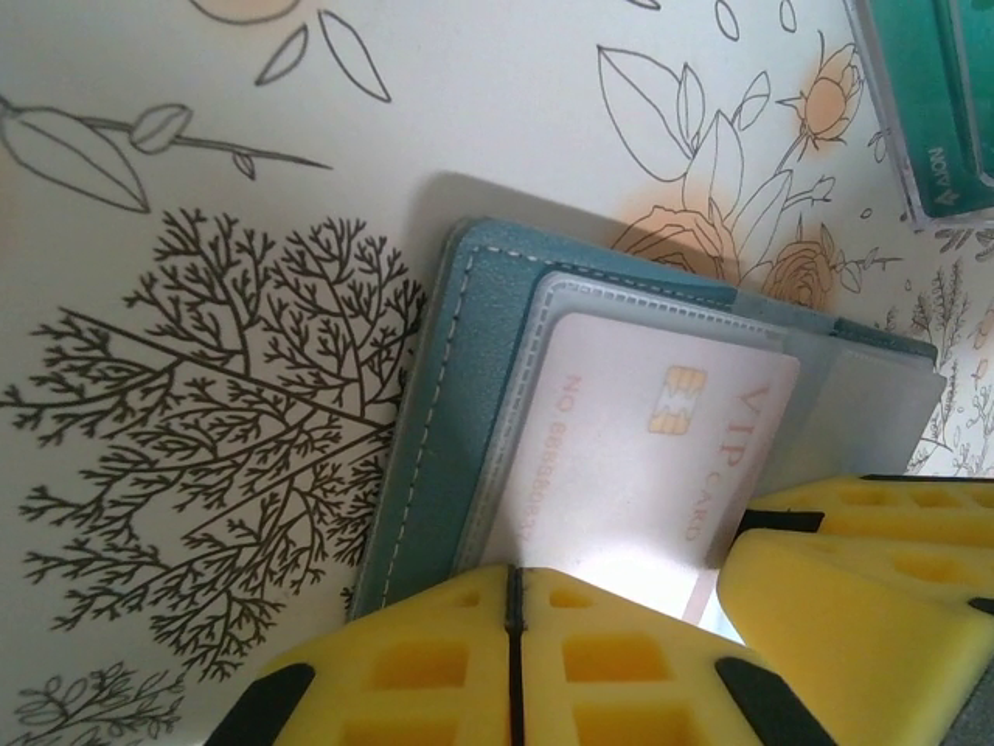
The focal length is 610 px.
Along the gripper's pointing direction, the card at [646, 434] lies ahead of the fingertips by 0.014 meters.
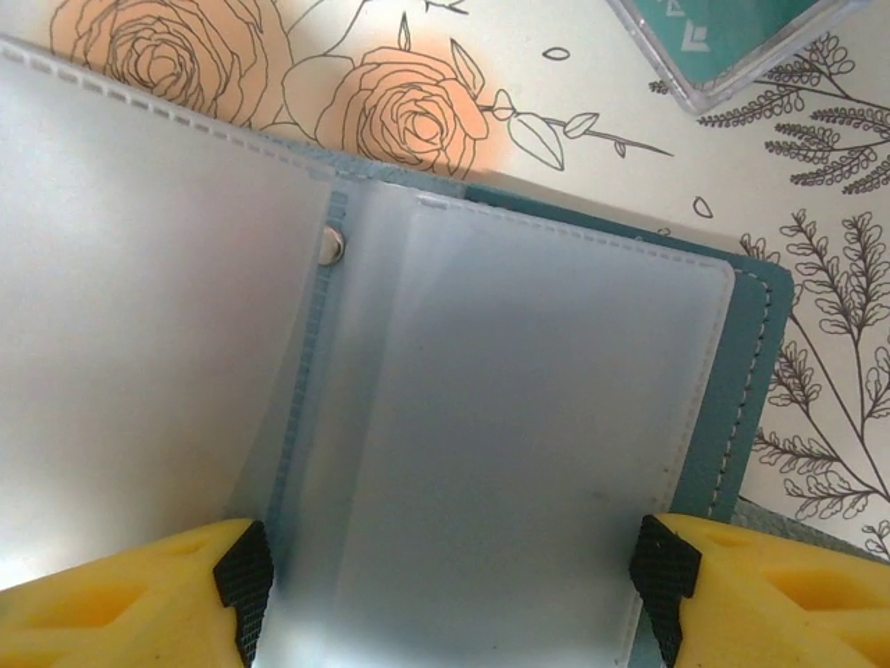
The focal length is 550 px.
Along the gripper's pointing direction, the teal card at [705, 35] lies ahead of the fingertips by 0.023 meters.
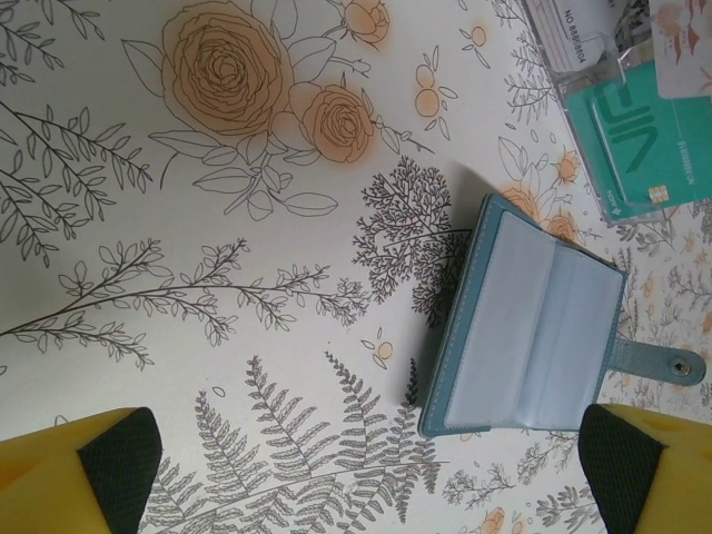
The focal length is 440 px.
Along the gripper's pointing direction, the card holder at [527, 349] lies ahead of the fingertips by 0.103 meters.
